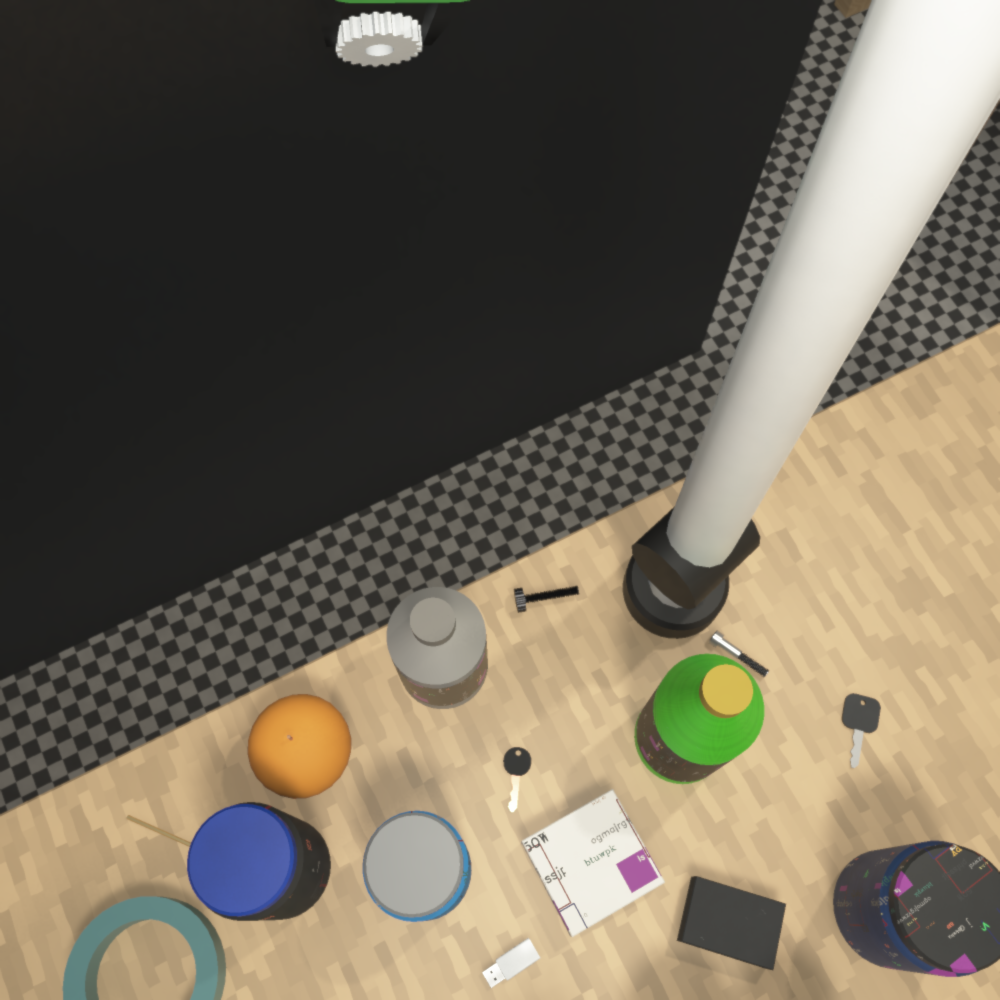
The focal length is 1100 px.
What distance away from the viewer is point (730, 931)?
2.513 ft

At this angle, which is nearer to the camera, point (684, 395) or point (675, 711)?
point (675, 711)

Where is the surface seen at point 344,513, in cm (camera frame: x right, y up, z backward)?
(-22.3, -1.9, -157.7)

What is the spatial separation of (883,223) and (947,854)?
1.517 ft

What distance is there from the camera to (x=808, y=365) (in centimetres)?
47.2

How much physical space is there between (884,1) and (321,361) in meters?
0.918

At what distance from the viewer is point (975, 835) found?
0.811 meters

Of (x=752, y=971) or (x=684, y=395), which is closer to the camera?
(x=752, y=971)

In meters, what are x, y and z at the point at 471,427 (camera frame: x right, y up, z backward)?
(-0.039, 0.100, -1.526)

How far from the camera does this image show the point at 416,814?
0.715 meters

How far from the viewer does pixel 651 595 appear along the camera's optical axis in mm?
840

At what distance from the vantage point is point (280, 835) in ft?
2.219

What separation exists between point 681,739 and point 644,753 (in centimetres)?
11.3

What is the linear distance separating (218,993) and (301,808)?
0.441 feet

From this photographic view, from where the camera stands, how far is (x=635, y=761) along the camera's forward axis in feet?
2.726

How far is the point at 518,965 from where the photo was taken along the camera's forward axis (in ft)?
2.539

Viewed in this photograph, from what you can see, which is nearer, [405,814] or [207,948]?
[405,814]
